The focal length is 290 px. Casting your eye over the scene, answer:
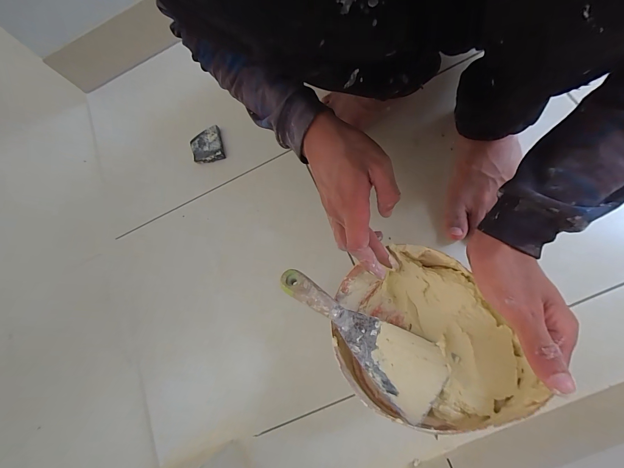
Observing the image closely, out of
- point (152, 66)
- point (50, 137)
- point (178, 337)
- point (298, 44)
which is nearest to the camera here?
point (298, 44)

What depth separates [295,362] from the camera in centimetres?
43.3

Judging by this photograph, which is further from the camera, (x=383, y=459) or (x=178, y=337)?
(x=178, y=337)

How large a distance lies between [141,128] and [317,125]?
636 mm

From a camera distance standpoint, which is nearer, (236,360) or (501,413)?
(501,413)

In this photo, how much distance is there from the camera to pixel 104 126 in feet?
2.211

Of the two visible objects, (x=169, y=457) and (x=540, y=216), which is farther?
(x=169, y=457)

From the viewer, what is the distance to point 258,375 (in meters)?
0.437

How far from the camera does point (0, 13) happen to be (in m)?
0.505

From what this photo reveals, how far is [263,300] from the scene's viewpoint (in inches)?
18.40

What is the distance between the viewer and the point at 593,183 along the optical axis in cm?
21.8

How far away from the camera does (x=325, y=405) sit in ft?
1.332

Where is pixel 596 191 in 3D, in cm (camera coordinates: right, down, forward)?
(21.4, -3.2, 21.9)

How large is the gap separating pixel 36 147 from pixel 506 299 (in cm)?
86.3

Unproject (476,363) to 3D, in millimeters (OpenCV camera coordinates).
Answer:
(143, 112, 252)

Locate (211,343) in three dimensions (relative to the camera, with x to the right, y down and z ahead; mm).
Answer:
(-159, 173, 460)

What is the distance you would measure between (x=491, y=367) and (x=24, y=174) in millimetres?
802

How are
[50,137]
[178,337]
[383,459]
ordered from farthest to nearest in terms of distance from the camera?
[50,137] → [178,337] → [383,459]

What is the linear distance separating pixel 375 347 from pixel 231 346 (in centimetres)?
25.6

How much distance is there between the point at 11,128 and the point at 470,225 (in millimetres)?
840

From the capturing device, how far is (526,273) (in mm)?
223

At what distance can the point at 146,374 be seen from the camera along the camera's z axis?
466 millimetres

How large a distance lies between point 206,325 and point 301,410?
0.195 meters
